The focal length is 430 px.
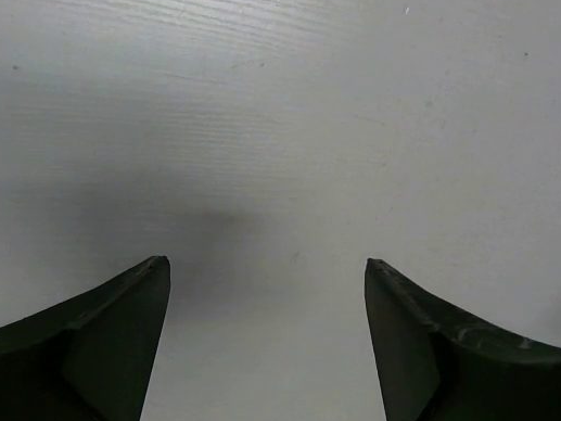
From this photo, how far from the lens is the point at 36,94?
0.616 ft

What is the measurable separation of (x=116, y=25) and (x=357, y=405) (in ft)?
0.992

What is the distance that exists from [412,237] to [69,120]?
21.2 cm

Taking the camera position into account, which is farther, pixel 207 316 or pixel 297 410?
pixel 297 410

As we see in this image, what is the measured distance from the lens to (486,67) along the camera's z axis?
251mm

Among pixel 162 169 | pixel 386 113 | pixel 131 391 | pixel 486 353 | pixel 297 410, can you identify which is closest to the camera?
pixel 486 353

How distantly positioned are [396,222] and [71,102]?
0.196 m

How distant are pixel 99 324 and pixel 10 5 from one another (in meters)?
0.152

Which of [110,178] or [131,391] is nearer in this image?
[131,391]

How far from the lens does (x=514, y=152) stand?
28.1 cm

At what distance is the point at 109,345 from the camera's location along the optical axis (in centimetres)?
9.9

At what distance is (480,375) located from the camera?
0.061 m

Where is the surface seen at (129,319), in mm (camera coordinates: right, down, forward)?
(-40, 29, 112)

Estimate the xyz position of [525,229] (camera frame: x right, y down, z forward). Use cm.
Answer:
(18.1, 1.4, 31.2)

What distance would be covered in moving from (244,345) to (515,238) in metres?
0.212

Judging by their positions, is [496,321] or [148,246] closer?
[148,246]

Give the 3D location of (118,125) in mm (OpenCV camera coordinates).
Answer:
(-77, -40, 202)

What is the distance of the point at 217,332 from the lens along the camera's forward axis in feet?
0.862

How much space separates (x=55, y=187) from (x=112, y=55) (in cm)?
6.8

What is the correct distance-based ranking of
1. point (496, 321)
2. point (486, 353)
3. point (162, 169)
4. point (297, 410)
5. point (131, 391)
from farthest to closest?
point (496, 321) > point (297, 410) > point (162, 169) > point (131, 391) > point (486, 353)

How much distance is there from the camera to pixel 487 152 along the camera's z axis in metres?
0.274

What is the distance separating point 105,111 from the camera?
0.651ft

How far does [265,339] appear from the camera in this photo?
0.276 m
